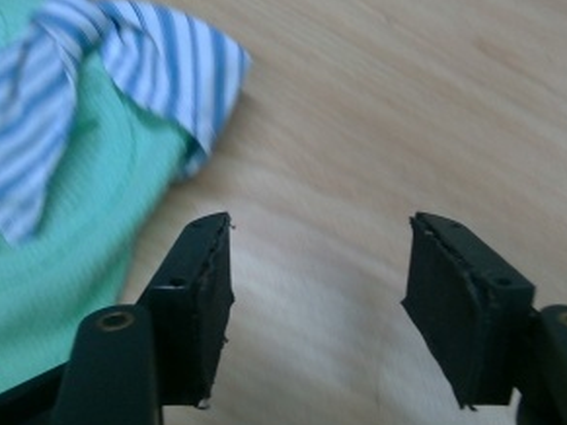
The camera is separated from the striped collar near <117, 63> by 5.7 inches.
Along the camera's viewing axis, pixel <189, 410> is 4.7 inches out.
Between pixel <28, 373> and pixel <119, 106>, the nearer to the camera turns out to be pixel <28, 373>.
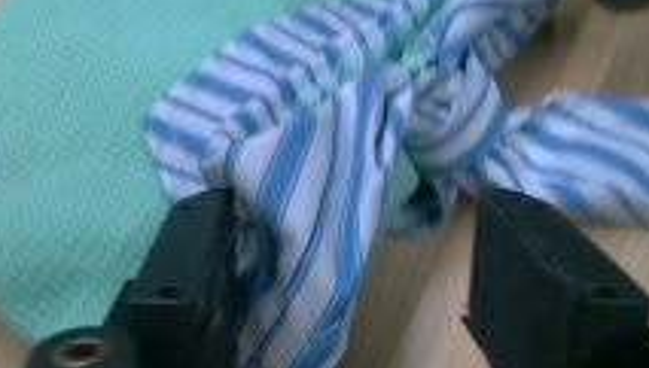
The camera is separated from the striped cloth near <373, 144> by 3.9 inches.
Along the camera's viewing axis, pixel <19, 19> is 6.8 inches out.
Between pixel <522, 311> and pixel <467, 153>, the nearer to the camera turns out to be pixel <522, 311>.
